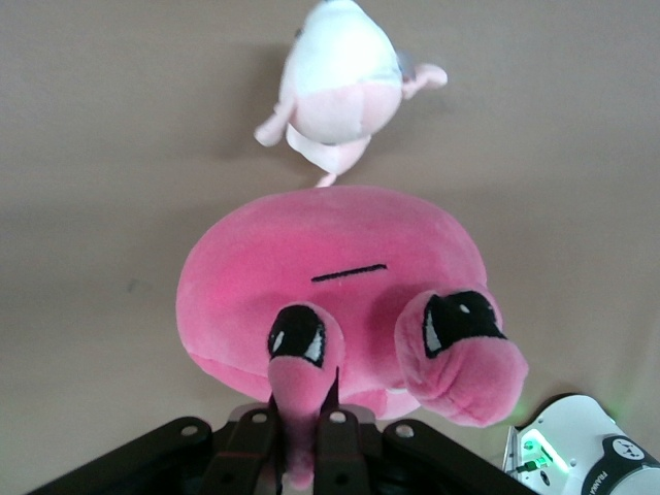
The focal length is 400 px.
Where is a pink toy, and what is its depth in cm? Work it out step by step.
Position in the image: (354, 278)
Edge pixels: (203, 368), (485, 274)
Span in the image = √((485 - 203)² + (368 - 274)²) = 297 px
True span ≈ 15.0 cm
Depth = focal length × true span / span in the image = 400 × 15.0 / 297 = 20.2 cm
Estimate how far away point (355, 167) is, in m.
0.478
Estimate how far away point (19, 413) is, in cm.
49.2
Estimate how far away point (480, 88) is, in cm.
47.8
